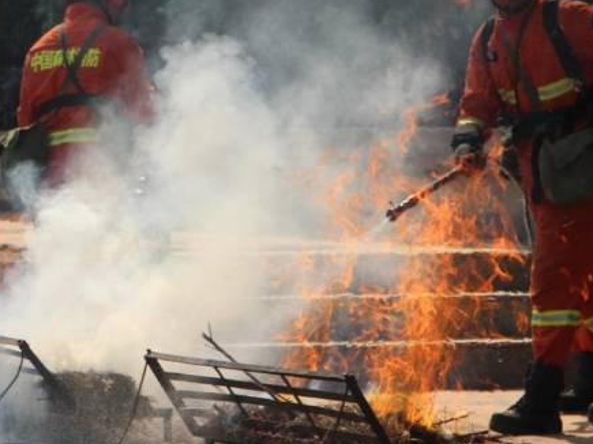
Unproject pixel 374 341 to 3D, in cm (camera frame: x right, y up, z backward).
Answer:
(39, -59, -1397)

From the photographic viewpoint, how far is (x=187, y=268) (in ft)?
47.4

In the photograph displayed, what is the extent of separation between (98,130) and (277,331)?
1.42 meters

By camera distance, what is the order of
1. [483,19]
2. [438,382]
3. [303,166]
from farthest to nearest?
[483,19], [303,166], [438,382]

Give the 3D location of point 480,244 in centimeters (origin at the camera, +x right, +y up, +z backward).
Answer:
(104, -13, -1583)

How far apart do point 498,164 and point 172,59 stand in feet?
10.8

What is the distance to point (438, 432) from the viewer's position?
8.86 metres

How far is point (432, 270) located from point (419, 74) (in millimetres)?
6413

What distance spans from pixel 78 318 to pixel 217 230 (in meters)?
3.01

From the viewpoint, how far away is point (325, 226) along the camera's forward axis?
714 inches

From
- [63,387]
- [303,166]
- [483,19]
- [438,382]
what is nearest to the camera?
[63,387]

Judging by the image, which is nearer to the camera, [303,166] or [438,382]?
[438,382]

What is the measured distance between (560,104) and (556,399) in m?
1.24

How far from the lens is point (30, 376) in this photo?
11.8 m

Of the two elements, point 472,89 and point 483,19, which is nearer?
point 472,89

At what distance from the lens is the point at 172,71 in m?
14.9

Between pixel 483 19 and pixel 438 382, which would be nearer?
pixel 438 382

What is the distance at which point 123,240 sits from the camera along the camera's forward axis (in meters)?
13.7

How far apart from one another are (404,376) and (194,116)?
3.47 meters

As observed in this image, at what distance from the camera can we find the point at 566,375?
13.8 m

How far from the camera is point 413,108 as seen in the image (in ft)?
62.6

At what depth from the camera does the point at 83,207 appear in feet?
44.7

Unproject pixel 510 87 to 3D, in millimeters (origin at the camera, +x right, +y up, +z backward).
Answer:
(909, 571, -11918)
